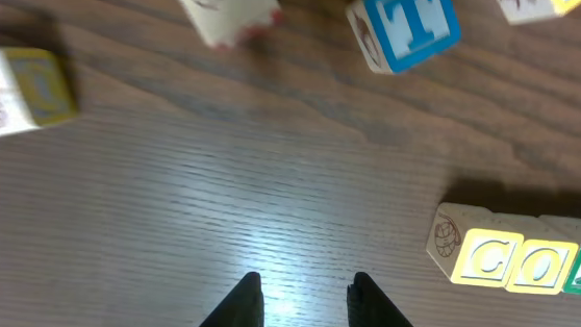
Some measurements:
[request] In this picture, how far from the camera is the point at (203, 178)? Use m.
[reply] 0.169 m
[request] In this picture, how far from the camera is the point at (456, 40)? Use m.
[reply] 0.126 m
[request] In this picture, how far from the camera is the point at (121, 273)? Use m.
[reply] 0.181 m
